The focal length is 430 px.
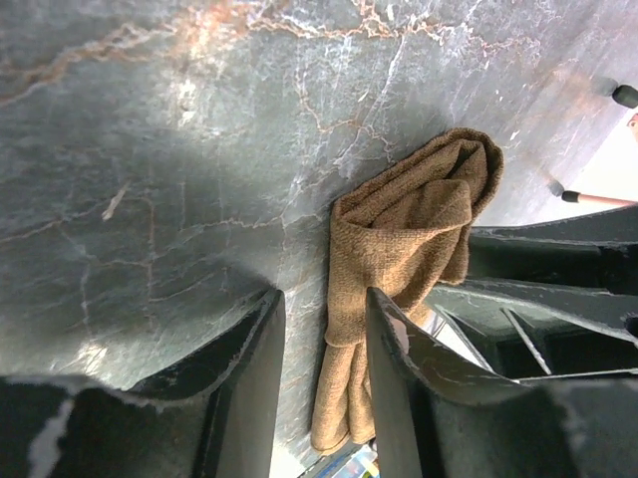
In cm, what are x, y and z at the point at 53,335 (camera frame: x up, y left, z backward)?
(-2.0, 5.4, -8.8)

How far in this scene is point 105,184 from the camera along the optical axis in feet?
0.251

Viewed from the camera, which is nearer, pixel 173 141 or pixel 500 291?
pixel 173 141

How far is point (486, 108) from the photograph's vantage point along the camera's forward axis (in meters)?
0.197

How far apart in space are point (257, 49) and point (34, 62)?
3.9 centimetres

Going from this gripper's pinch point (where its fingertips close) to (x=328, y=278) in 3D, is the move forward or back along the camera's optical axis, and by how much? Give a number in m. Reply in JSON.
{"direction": "forward", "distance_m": 0.027}

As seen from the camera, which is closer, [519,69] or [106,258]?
[106,258]

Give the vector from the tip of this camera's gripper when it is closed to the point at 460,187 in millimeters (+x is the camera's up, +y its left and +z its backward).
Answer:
(37, -49, -1)

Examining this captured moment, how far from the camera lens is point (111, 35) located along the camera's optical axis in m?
0.063

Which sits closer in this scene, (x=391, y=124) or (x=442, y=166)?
(x=391, y=124)

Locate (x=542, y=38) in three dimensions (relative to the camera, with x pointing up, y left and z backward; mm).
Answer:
(94, -105, -198)

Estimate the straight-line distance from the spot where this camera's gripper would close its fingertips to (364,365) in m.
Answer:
0.085

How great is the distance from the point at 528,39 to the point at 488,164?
0.059m

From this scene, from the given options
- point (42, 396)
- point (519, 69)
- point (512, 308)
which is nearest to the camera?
point (42, 396)

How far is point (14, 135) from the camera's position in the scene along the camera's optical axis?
0.202 ft

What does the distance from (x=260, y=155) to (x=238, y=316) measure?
60 millimetres

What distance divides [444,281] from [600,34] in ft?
0.762

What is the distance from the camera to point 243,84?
0.282ft

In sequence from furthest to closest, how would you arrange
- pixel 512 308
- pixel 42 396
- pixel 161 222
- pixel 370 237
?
pixel 512 308 → pixel 370 237 → pixel 161 222 → pixel 42 396

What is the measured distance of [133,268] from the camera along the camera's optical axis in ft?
0.307

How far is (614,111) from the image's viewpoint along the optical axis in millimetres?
577

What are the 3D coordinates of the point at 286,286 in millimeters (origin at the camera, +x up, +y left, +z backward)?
(-17, 11, -153)

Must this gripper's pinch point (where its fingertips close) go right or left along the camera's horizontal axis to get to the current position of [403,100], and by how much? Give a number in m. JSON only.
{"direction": "right", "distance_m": 0.026}

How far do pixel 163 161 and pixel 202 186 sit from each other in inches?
0.50

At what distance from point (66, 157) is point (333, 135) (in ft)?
0.226

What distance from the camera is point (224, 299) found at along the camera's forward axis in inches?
5.04

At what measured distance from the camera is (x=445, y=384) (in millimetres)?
68
